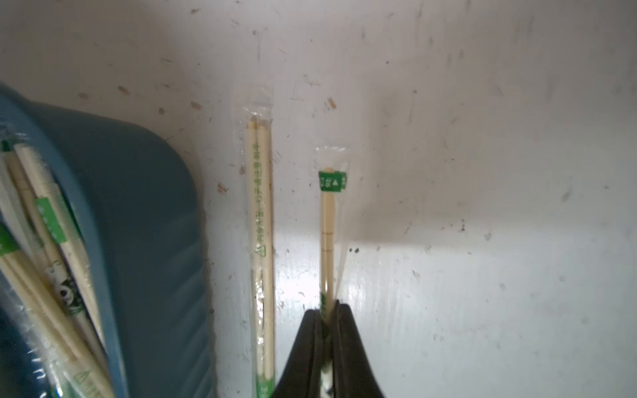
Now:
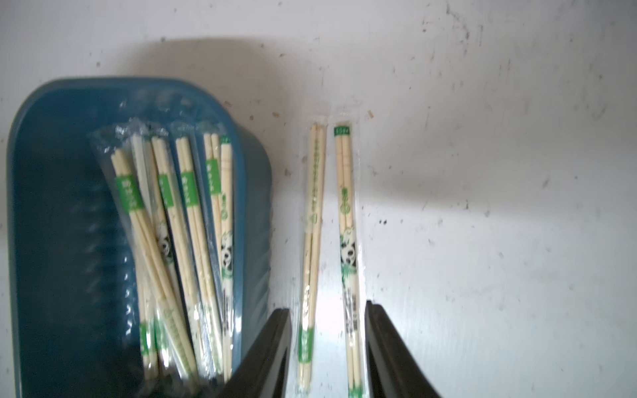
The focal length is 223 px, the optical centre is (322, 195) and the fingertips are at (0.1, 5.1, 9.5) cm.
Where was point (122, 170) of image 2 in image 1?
out of view
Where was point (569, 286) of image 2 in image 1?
[582, 319]
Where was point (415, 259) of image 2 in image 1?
[396, 294]
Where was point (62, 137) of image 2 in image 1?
out of view
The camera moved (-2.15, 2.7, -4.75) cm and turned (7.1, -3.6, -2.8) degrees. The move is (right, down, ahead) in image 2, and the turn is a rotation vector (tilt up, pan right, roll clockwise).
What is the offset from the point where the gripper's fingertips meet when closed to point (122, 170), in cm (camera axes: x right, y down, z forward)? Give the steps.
Match in image 1: out of view, so can't triangulate
Estimated depth: about 18.2 cm
Right of the camera: about -16.4 cm
Down from the camera: about -1.9 cm
From the fingertips = (right, down, depth) - fingertips = (-16.4, -1.9, 18.2) - (0.1, 5.1, 9.5) = (-16.5, -7.0, 8.7) cm
Between the fingers? no
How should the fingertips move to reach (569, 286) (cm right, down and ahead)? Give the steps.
Match in image 1: (582, 319)
Lens distortion: small
Corrected for the turn = (582, 319) rotated by (-7.1, 3.6, 2.8) degrees = (636, 387)
Shift in y = 387 - 286 = 101 px
Pixels from centre = 387 - 195 = 192 px
Depth = (focal length * move down - pixels from centre * move ahead) / shift = (223 * 2.7 - 192 * (-4.75)) / 101 = (602.1 - (-912)) / 101 = 1514.1 / 101 = 15.0 cm
Right of the camera: about 16.6 cm
Down from the camera: about 5.7 cm
From the fingertips = (right, down, depth) - fingertips = (16.6, 5.7, 15.0) - (0.1, 5.1, 9.5) = (16.5, 0.6, 5.5) cm
Between the fingers? no
